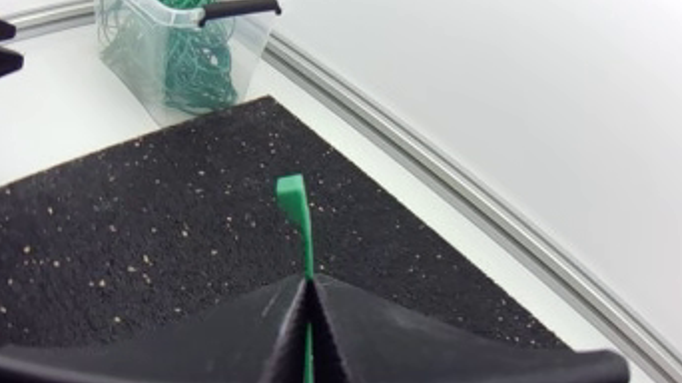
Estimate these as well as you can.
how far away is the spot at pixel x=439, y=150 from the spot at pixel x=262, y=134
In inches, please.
10.0 inches

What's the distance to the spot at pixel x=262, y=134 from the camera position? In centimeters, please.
58.0 centimeters

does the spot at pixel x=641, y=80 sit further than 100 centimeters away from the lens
no

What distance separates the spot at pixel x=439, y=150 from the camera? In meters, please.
0.642 meters

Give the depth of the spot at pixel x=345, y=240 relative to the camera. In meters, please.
0.494 meters

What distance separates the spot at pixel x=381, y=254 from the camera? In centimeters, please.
49.5 centimeters

